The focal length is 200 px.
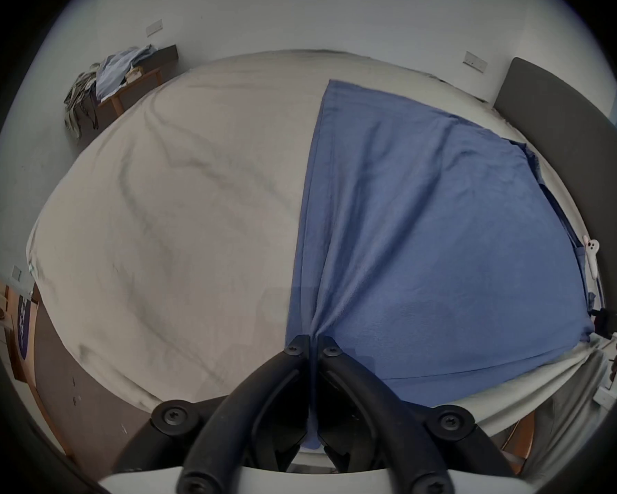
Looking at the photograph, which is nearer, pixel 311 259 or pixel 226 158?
pixel 311 259

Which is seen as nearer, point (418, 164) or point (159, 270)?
point (159, 270)

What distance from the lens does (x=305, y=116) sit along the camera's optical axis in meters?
0.25

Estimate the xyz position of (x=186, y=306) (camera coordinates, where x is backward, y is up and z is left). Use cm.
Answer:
(-12.2, -4.3, 8.9)

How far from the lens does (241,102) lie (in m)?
0.28

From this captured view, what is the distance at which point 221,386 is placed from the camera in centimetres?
9.8

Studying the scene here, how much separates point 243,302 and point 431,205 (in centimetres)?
21.0

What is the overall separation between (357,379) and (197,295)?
119mm

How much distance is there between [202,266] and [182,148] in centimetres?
19.1

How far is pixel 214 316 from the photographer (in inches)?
4.73

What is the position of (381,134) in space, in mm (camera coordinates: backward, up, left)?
(-253, 172, -109)

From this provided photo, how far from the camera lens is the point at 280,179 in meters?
0.18

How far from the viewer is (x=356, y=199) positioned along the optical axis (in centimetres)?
18.7

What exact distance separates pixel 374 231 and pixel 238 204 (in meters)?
0.12

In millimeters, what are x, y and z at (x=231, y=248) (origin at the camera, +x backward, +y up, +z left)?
(-143, -1, 59)

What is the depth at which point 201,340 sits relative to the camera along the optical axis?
0.367 feet

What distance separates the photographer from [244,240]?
0.15 m

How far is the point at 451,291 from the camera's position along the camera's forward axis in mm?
148

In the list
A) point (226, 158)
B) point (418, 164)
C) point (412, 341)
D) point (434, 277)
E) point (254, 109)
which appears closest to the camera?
point (412, 341)

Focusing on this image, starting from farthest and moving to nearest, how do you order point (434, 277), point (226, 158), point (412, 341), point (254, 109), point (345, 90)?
1. point (345, 90)
2. point (254, 109)
3. point (226, 158)
4. point (434, 277)
5. point (412, 341)

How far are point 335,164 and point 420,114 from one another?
30.1cm

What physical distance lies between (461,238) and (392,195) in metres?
0.09

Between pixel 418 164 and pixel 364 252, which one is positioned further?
pixel 418 164
